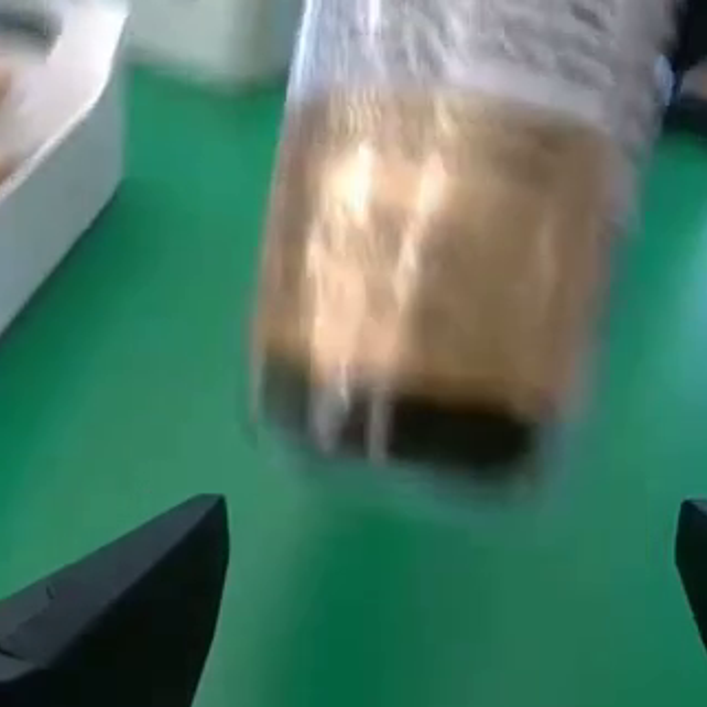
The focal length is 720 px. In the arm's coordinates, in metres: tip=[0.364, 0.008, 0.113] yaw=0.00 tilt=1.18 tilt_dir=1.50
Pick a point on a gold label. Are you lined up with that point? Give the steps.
Gold label: at (434, 267)
Going straight down, the gripper lands at: (435, 529)
Offset right in the image ≈ -0.008 m
Offset up in the image ≈ 0.015 m
Image right, in the arm's axes = (cos(yaw), sin(yaw)) = (cos(0.00), sin(0.00)) = (1.000, 0.000)
Image up, in the arm's axes = (-sin(yaw), cos(yaw)) = (0.000, 1.000)
Move = offset right × image right + offset up × image up = -0.008 × (1.000, 0.000) + 0.015 × (0.000, 1.000) = (-0.008, 0.015) m
Goal = tip + move = (0.364, 0.008) + (-0.008, 0.015) = (0.356, 0.023) m
Length of the move = √((-0.008)² + 0.015²) = 0.017 m
Lined up (within 0.02 m)? 0.017 < 0.02, so yes
